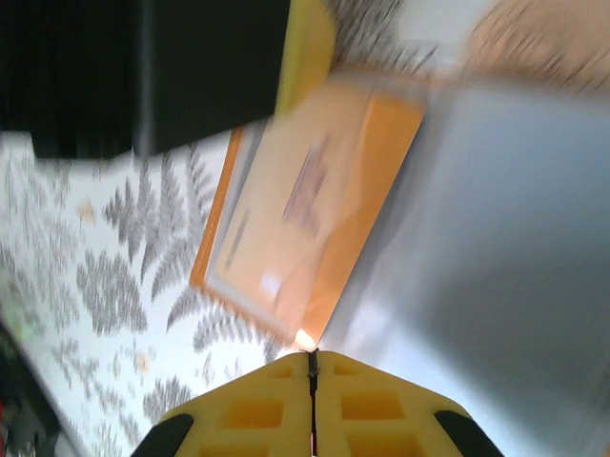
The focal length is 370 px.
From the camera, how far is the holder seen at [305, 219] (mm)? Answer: 142
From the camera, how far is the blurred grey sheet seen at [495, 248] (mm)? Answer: 109
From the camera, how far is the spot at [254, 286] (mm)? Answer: 158
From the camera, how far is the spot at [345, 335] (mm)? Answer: 138
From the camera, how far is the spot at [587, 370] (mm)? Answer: 99
